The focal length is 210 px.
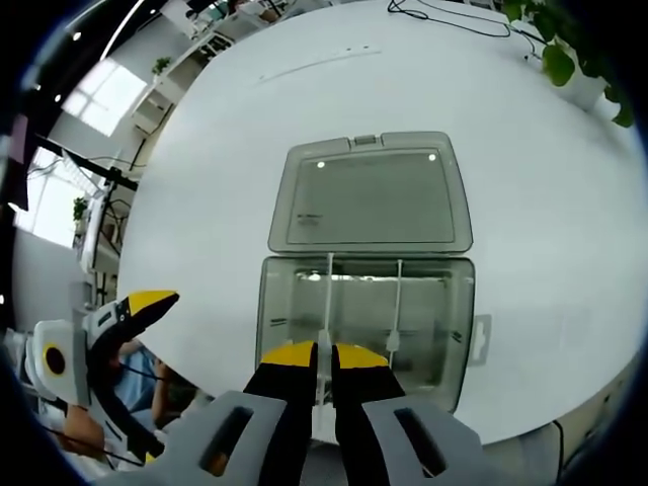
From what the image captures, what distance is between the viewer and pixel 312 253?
6.47 inches

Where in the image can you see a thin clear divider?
(328, 303)

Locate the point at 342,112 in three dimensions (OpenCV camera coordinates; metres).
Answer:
(0.023, -0.176, 0.239)

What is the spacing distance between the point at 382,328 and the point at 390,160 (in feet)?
0.492

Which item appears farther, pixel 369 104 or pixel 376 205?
pixel 369 104

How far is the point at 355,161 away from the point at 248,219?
0.472 feet

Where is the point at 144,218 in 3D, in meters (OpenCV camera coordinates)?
(-0.452, -0.075, 0.392)

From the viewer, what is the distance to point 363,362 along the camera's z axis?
0.084 meters

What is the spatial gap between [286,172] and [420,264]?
0.152m

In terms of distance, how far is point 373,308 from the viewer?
17.6cm

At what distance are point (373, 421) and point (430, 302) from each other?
137mm

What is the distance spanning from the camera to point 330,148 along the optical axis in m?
0.197

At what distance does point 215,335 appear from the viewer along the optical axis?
0.761 feet

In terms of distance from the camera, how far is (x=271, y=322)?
17.4cm

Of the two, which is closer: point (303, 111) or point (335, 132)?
point (335, 132)

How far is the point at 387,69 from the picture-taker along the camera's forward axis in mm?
235

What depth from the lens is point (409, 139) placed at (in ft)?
0.556

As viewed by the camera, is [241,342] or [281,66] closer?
[241,342]
